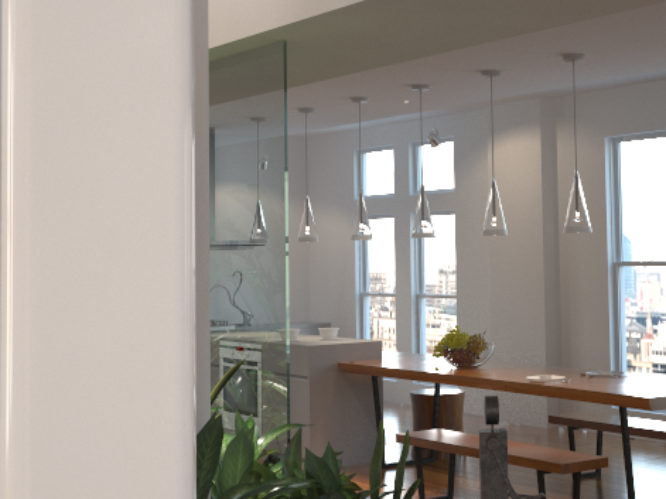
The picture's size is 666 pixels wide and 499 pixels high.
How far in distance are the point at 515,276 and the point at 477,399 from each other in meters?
1.31

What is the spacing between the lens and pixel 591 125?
32.4ft

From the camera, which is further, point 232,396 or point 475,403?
point 475,403

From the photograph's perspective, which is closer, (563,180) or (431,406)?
(431,406)

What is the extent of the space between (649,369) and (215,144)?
529 centimetres

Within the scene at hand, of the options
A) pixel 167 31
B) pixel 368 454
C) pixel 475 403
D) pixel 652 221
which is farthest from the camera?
pixel 475 403

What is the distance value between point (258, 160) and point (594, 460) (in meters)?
2.52

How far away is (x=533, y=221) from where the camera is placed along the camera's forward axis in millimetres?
10294

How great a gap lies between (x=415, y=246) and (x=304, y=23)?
7.64m

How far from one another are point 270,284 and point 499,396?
6.13 metres

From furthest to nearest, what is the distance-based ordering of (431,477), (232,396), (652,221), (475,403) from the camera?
(475,403) > (652,221) > (431,477) > (232,396)

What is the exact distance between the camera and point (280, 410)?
4.85 meters

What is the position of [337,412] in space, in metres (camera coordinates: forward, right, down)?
(8.64, 0.03, 1.10)

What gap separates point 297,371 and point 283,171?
399 centimetres

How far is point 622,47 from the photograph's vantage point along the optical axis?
6.59 m

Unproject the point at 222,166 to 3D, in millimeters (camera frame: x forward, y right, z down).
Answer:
(5246, -456, -348)

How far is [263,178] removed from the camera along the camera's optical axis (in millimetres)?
4950

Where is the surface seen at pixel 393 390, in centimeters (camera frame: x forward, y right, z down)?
(1227, 60, 137)

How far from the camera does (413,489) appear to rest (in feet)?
13.4

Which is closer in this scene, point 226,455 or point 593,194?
point 226,455

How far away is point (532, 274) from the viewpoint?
33.9 feet

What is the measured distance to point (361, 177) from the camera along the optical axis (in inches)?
505

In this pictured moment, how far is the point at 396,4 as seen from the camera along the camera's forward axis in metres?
4.15
